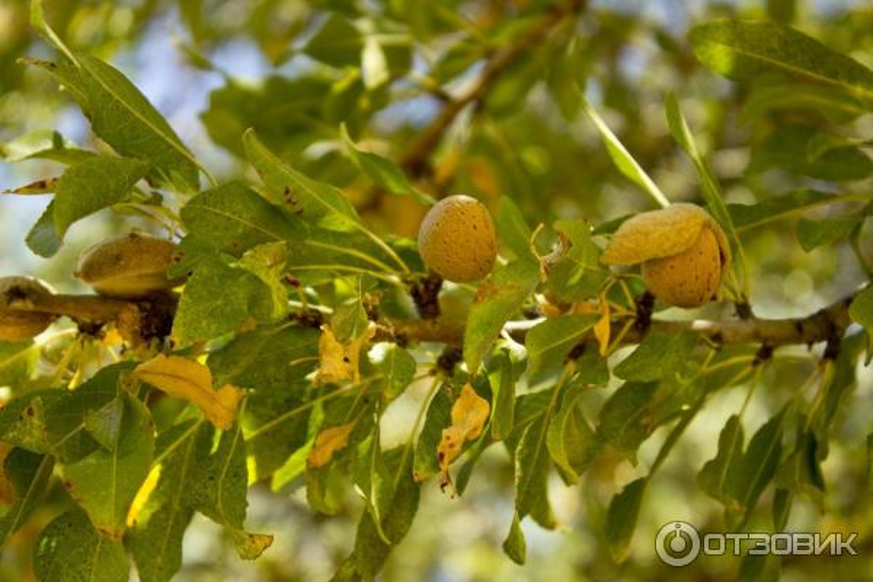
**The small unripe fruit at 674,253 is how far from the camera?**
approximately 54.2 cm

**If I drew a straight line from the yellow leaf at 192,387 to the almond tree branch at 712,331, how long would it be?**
approximately 18.0 cm

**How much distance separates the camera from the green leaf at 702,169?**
approximately 57.9 cm

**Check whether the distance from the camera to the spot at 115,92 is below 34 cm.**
no

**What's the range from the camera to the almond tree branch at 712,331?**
approximately 59.5 cm

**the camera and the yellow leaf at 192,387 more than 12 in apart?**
yes

